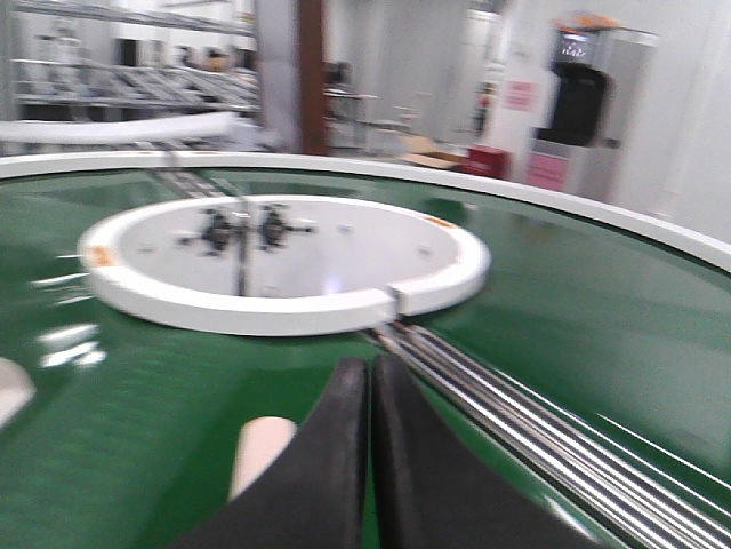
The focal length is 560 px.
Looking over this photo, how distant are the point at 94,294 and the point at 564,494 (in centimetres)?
61.3

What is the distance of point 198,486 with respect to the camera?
44.2cm

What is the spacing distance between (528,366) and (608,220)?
32.57 inches

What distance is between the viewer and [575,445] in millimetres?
531

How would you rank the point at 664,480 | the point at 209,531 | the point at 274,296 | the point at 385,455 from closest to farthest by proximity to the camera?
the point at 209,531
the point at 385,455
the point at 664,480
the point at 274,296

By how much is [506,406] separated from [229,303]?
0.334m

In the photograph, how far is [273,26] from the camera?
7.081ft

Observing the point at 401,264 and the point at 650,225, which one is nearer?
the point at 401,264

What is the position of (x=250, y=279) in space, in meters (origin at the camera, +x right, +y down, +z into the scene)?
(-0.245, 0.051, 1.199)

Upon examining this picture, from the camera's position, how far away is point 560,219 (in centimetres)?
139.9

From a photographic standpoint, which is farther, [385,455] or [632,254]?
[632,254]

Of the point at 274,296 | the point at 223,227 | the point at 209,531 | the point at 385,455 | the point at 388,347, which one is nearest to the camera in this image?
the point at 209,531

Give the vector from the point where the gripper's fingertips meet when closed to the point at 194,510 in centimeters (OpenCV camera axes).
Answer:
(-12.7, 15.8, 29.9)

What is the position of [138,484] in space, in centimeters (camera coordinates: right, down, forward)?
(-17.6, 17.7, 44.0)

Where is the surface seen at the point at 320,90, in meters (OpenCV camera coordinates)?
(-0.169, -0.611, 2.095)

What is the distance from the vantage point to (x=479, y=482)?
0.239 feet

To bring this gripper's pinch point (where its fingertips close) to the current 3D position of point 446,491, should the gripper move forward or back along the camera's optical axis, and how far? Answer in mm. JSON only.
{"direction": "back", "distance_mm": 51}

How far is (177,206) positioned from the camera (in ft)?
3.456

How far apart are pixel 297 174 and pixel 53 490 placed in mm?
1325

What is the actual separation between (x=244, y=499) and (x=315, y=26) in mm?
2128

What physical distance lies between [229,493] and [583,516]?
10.88 inches

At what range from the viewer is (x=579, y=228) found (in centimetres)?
132.5

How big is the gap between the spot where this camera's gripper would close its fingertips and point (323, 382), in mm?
489

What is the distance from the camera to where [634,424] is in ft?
1.880

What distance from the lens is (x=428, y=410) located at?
9.5cm

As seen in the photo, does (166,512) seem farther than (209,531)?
Yes

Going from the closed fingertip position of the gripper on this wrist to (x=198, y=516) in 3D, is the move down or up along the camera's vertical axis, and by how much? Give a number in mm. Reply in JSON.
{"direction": "down", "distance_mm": 160}
